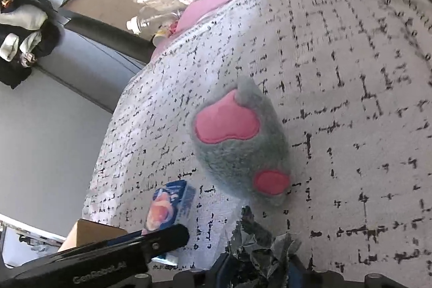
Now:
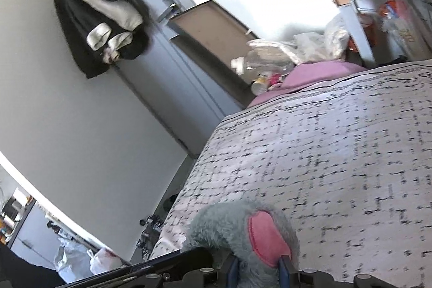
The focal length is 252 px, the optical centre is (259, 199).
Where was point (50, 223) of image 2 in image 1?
[21, 237]
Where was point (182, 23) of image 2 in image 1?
[75, 5]
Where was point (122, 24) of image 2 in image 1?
[27, 27]
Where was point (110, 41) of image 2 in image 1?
[21, 47]
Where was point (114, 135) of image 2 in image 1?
[52, 132]
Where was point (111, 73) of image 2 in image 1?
[37, 75]
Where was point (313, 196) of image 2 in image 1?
[175, 140]
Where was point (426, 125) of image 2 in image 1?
[304, 19]
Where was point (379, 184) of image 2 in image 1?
hidden
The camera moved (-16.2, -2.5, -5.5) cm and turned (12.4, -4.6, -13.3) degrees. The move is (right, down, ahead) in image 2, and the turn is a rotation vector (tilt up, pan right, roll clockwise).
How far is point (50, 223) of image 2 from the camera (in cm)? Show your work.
Same point in image 1: (21, 237)
Lens distortion: too large to triangulate
Estimated depth ≈ 122.4 cm
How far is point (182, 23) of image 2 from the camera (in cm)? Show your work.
Same point in image 1: (75, 5)
Lens distortion: too large to triangulate
Estimated depth ≈ 72.8 cm
